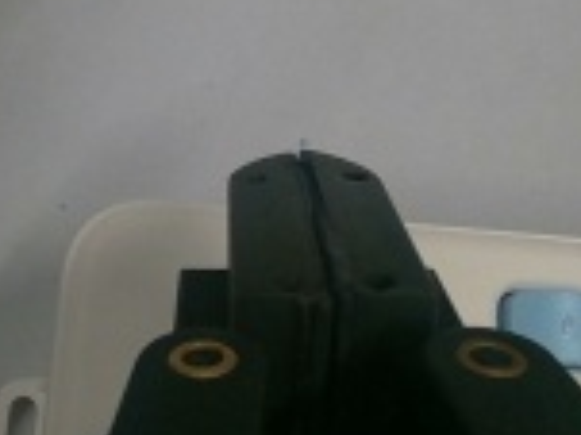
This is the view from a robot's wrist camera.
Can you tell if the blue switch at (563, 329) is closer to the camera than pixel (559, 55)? yes
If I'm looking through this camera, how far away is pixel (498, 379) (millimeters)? 69
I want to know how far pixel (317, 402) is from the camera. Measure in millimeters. 78
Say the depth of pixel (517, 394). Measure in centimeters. 6.7
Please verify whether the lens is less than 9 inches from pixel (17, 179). yes
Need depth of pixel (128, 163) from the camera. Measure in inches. 6.2
